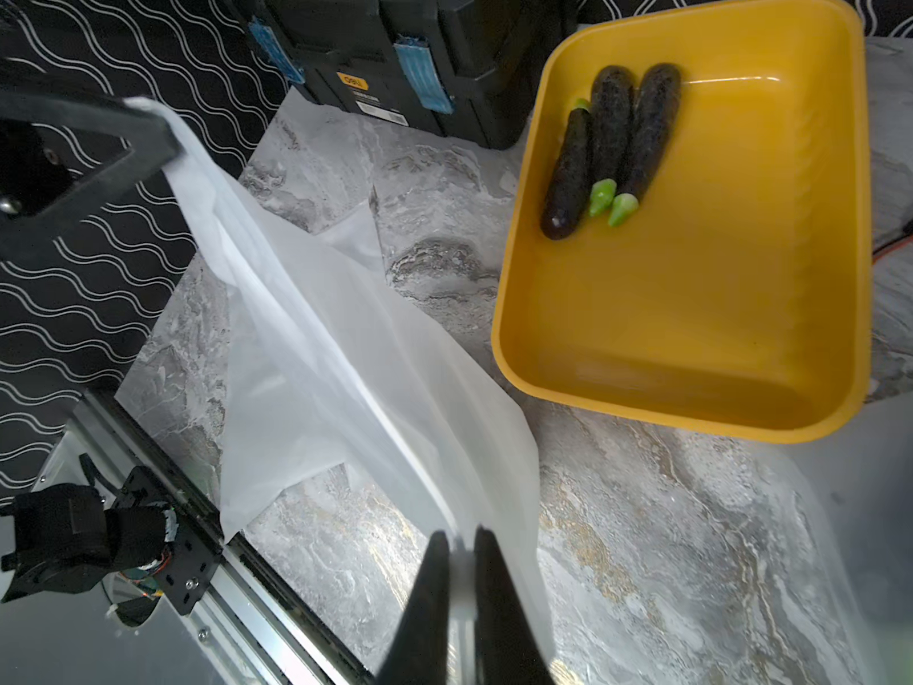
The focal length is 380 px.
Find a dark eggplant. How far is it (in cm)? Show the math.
Pixel: (660, 89)
Edge pixels: (631, 214), (667, 64)
Size in the image = √((667 - 631)² + (214 - 64)²) = 154 px
Real size ≈ 14.1 cm
Distance = focal length × real size / size in the image = 380 × 14.1 / 154 = 34.8 cm
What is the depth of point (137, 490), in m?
0.497
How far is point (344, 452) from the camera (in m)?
0.422
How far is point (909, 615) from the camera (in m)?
0.255
